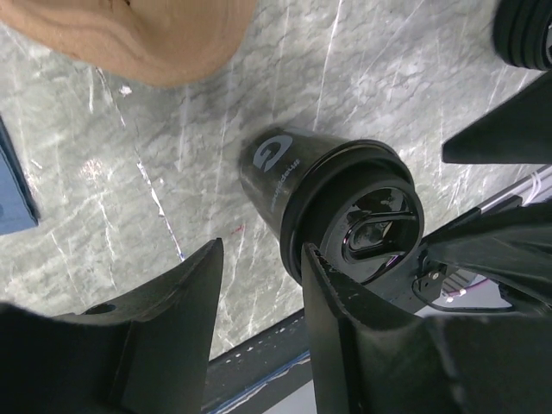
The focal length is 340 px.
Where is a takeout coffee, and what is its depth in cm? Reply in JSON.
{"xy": [332, 203], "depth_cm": 16.2}
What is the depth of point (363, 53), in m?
0.264
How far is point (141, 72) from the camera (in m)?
0.137
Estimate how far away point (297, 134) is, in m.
0.213
